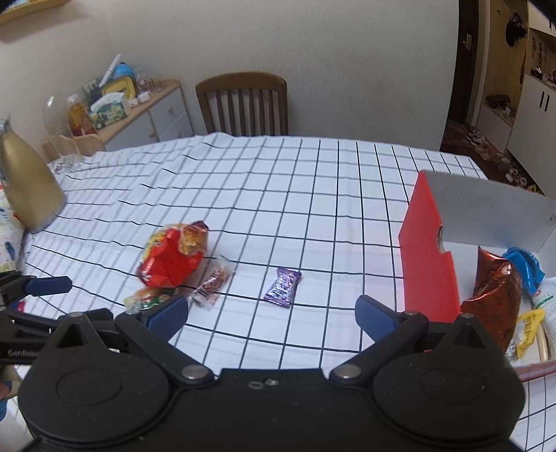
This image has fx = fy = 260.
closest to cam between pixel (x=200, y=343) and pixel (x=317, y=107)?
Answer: Pixel (x=200, y=343)
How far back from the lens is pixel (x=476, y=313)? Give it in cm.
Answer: 16.5 cm
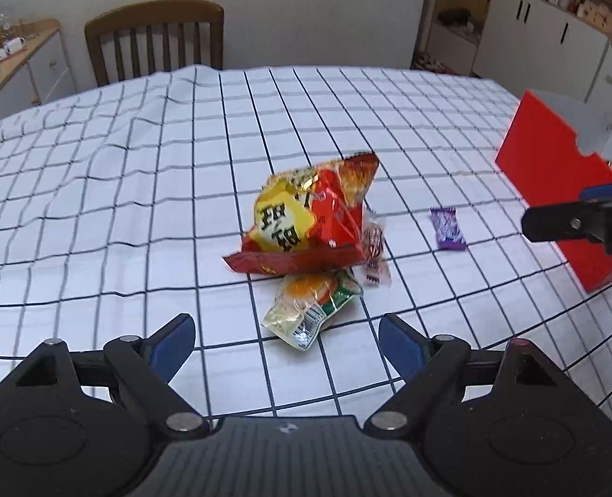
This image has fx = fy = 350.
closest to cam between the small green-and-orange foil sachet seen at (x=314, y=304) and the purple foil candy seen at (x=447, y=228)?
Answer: The small green-and-orange foil sachet
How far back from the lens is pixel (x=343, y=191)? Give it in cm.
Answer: 22.1 cm
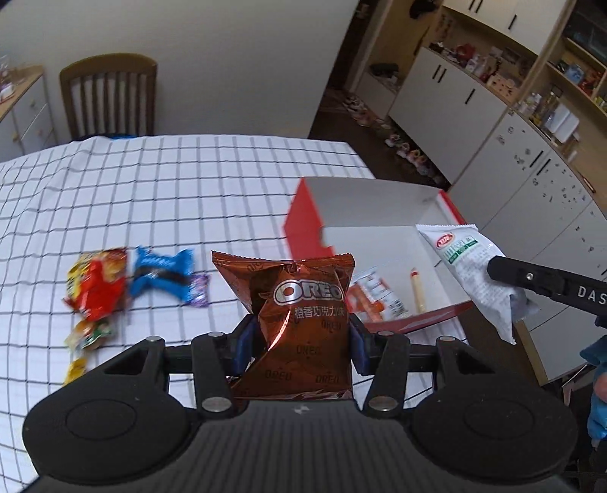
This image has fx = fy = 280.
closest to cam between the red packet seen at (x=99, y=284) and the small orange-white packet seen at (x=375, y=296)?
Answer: The red packet
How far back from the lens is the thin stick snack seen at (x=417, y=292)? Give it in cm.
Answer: 42.7 cm
